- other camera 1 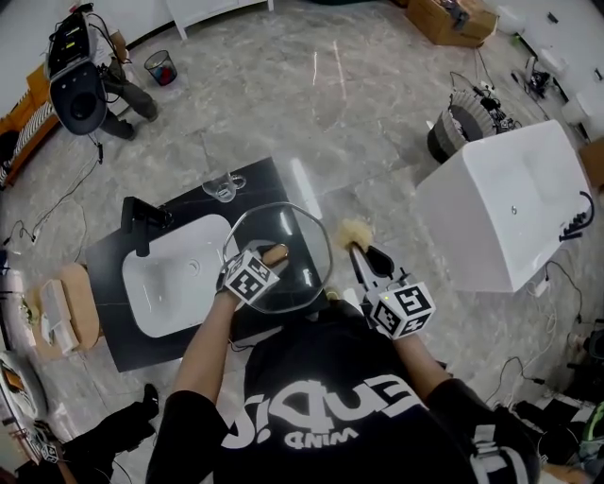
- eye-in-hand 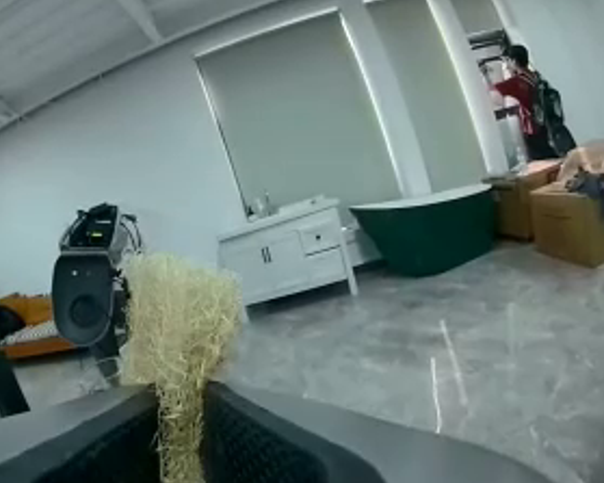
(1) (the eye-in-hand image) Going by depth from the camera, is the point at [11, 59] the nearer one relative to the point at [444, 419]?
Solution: no
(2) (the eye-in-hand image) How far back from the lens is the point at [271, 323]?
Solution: about 2.60 metres
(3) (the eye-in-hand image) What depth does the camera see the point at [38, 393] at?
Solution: about 1.86 metres
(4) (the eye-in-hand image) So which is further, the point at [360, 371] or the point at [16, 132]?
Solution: the point at [16, 132]
